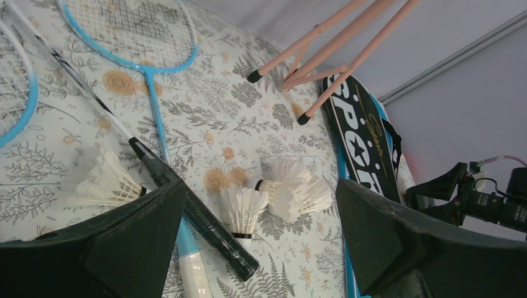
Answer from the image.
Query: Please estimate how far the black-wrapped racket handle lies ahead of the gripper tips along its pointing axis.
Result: around 1.5 cm
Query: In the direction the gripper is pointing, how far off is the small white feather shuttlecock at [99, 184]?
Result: around 4.7 cm
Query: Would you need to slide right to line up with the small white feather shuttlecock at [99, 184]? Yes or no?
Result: no
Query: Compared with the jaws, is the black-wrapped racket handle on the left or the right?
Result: left
